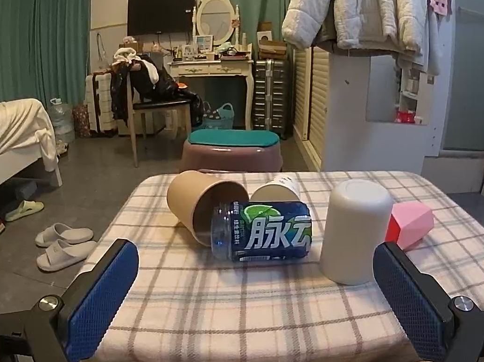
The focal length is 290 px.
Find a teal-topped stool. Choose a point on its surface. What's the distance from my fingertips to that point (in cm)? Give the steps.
Where the fingertips would meet: at (254, 236), depth ≈ 13.1 cm
Teal-topped stool: at (232, 151), depth ≈ 88.2 cm
Ahead = object depth - fingertip depth = 88.2 - 13.1 = 75.1 cm
Right of the fingertips ≈ -6.7 cm
Down from the fingertips ≈ -6.5 cm
Distance = √(ahead² + right² + down²) = √(75.1² + (-6.7)² + (-6.5)²) = 75.7 cm
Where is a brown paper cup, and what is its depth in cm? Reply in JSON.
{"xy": [202, 203], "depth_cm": 33.8}
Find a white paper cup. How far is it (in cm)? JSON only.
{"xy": [277, 189], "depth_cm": 36.7}
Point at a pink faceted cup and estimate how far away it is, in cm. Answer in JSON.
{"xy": [410, 222], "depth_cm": 30.4}
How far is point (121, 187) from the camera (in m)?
1.64
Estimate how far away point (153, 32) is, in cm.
259.2
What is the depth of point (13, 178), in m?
1.42
